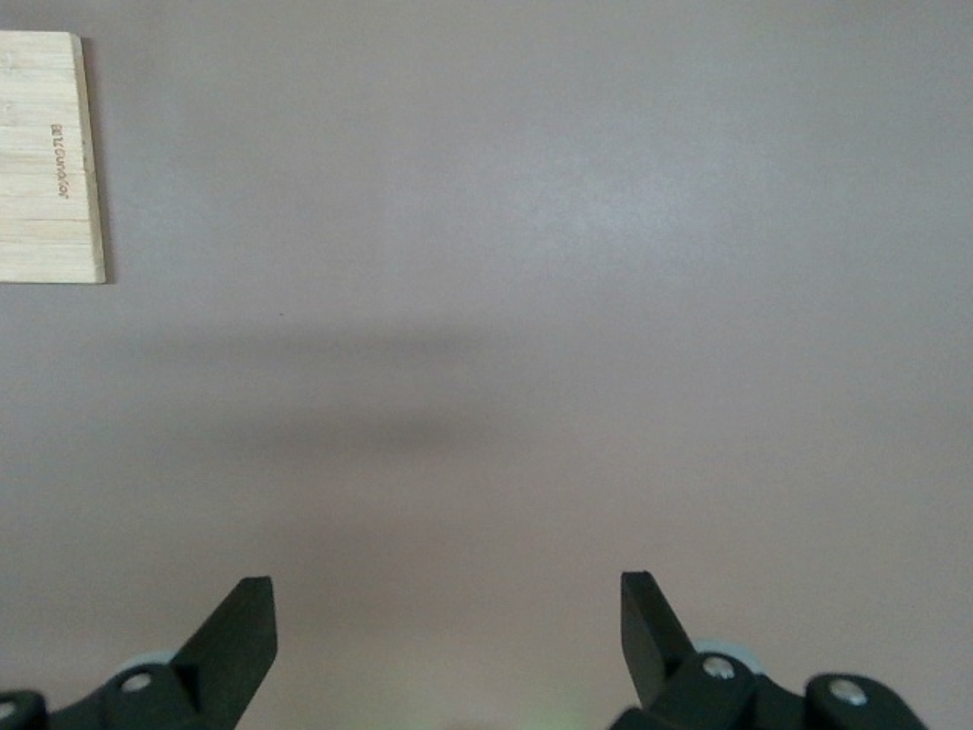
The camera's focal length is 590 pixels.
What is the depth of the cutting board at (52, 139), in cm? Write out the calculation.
Physical size ≈ 23.6 cm
Endpoints: (52, 32), (52, 282)
Size in pixels = 282 − 32 = 250 px
Depth = focal length × physical size / size in pixels = 590 × 23.6 / 250 = 55.7 cm
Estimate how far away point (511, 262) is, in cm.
60.1
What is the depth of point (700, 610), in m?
0.666
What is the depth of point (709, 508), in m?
0.644
